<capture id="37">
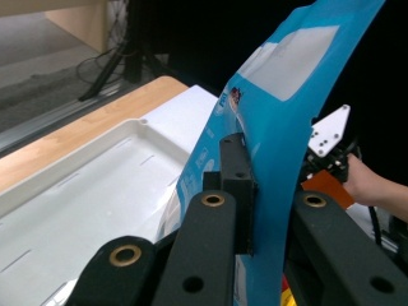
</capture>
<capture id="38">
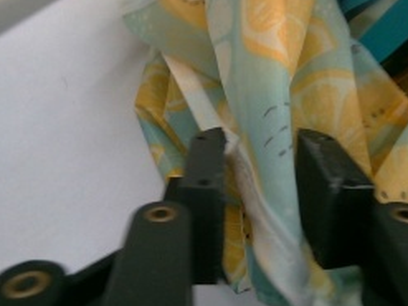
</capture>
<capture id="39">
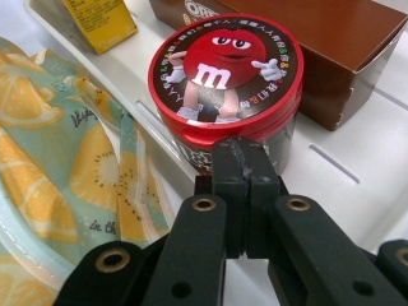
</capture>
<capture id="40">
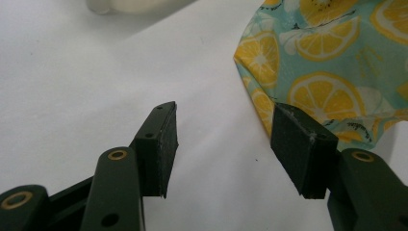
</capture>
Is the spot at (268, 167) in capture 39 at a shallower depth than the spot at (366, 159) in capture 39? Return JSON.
{"estimate": true}

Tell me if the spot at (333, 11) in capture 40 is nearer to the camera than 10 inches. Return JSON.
{"estimate": true}

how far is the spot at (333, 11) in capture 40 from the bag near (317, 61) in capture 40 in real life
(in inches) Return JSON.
{"estimate_in": 1}

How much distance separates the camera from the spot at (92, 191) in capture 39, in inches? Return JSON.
{"estimate_in": 5}

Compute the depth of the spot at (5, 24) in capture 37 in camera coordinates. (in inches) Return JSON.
{"estimate_in": 75}

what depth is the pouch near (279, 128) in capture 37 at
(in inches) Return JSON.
{"estimate_in": 3}

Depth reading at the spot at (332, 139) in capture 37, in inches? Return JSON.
{"estimate_in": 15}

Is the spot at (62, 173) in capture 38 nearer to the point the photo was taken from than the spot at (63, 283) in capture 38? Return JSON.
{"estimate": false}

